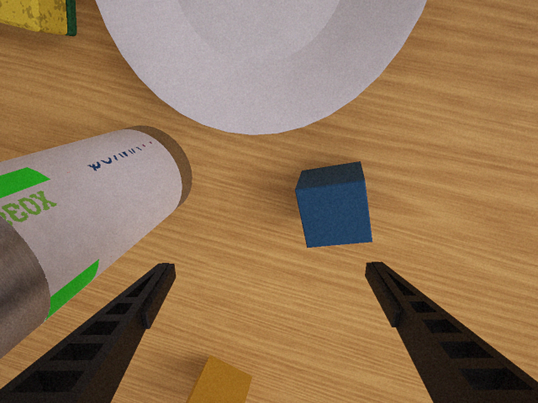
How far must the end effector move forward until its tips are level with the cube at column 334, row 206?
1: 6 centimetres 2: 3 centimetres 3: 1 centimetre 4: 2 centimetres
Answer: 2
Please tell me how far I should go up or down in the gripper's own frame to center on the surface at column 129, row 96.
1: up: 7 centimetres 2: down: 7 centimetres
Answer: 1
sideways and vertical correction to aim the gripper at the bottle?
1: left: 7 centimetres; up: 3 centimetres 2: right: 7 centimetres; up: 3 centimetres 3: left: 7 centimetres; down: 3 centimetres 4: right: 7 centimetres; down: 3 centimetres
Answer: 1
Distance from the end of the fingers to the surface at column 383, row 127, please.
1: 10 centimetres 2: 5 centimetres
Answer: 1
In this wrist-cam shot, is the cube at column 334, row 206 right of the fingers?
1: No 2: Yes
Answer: 2
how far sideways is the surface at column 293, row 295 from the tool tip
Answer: Right: 2 centimetres.
